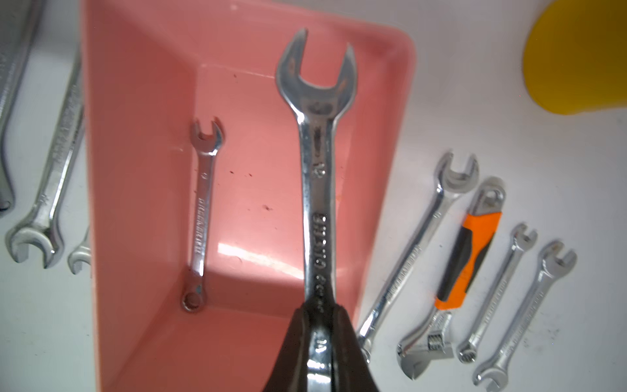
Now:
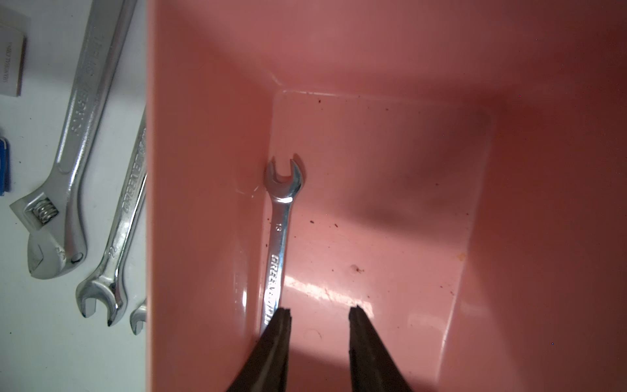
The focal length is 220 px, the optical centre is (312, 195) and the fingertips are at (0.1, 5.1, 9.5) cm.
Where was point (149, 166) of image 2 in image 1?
[86, 124]
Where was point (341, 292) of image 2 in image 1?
[255, 226]
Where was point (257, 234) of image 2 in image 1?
[186, 182]
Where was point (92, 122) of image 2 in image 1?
[13, 74]
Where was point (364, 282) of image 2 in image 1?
[273, 217]
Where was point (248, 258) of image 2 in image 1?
[180, 202]
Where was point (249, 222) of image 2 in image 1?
[179, 172]
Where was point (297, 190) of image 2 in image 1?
[218, 146]
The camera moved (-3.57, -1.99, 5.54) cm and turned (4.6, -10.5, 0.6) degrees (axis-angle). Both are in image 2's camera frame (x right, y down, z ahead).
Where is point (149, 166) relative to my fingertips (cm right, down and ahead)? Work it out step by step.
Match in image 1: (86, 124)
Lens distortion: small, but non-square pixels can throw off triangulation
Depth by eye: about 7.9 cm
Right of the camera = (x - centre x) * depth / focal length = (149 - 312) * 7.9 / 220 = -5.9 cm
Down from the camera = (y - centre y) * depth / focal length = (166 - 195) * 7.9 / 220 = -1.0 cm
From the fingertips = (right, down, depth) - fingertips = (-5.9, -1.0, 7.9) - (0.1, 5.1, 9.5) = (-6.0, -6.1, -1.6) cm
Between the fingers? no
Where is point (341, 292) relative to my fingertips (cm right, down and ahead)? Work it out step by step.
Match in image 1: (255, 226)
Lens distortion: small, but non-square pixels can throw off triangulation
Depth by eye: about 15.7 cm
Right of the camera: about 2.0 cm
Down from the camera: about 6.4 cm
From the fingertips = (right, down, depth) - fingertips = (2.0, 6.4, 15.7) - (0.1, 5.1, 9.5) = (1.9, 1.3, 6.2) cm
Between the fingers? no
